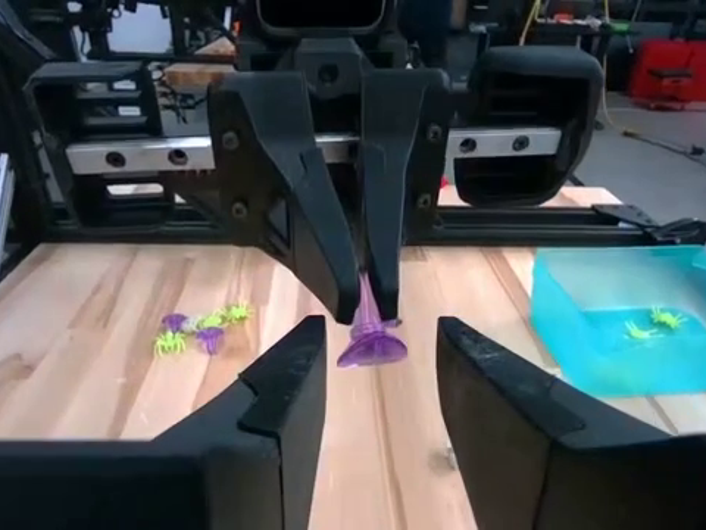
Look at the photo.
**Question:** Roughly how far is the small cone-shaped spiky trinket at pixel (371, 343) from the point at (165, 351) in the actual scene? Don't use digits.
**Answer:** thirty-four centimetres

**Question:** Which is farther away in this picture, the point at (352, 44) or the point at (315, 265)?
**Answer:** the point at (352, 44)

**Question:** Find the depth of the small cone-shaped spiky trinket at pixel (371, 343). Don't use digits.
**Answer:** ten centimetres

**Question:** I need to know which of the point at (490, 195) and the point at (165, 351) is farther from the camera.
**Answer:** the point at (165, 351)

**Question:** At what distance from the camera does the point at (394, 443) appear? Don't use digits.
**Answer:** thirty-three centimetres

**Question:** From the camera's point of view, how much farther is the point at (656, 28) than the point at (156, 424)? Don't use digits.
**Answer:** three hundred ninety-five centimetres

